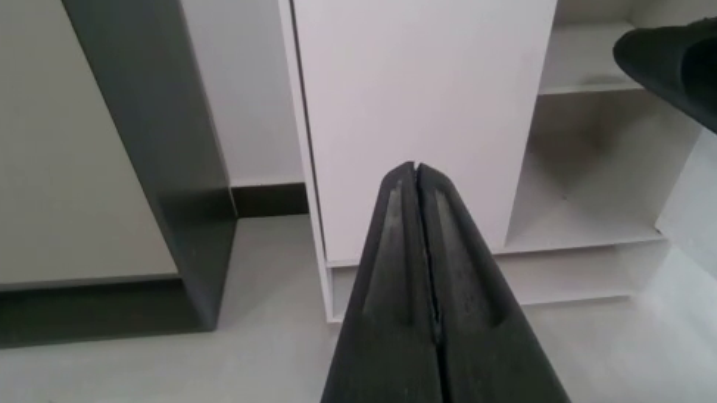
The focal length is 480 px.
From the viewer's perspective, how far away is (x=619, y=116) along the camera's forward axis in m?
0.621

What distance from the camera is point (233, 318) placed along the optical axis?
63.7 cm

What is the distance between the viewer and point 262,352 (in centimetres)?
59.4

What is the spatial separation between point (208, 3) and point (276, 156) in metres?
0.230

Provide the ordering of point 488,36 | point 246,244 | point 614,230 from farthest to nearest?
point 246,244 > point 614,230 > point 488,36

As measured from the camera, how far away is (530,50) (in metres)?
0.392

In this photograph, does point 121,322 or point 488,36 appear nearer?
point 488,36

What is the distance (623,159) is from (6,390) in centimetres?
81.4

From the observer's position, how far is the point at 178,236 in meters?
0.523

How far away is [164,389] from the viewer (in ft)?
1.845

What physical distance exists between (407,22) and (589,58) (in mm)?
252

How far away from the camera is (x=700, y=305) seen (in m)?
0.597

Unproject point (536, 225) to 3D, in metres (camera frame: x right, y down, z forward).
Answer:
(0.214, 0.029, 0.565)

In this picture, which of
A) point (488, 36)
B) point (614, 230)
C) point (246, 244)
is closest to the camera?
point (488, 36)

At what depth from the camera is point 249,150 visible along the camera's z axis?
2.333ft

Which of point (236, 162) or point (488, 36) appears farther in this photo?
point (236, 162)

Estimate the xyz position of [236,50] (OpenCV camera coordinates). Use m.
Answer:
(-0.154, -0.192, 0.612)

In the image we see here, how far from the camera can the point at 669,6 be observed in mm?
517

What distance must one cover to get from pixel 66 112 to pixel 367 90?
249 mm

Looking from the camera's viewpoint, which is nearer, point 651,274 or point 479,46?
point 479,46

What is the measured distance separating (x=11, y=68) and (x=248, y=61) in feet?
0.943

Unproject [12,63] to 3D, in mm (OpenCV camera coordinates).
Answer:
(-264, -106, 374)

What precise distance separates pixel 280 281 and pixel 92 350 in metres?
0.246
